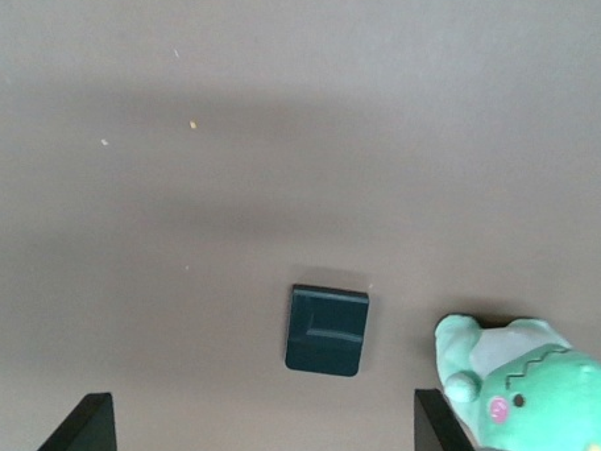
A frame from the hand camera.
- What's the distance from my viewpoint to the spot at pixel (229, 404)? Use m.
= 0.522
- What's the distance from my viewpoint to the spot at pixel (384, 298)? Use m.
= 0.476
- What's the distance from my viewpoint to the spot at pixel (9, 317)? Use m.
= 0.512
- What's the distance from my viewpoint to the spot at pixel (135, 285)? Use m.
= 0.491
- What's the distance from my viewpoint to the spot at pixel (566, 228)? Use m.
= 0.443
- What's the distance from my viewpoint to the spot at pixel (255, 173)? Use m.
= 0.451
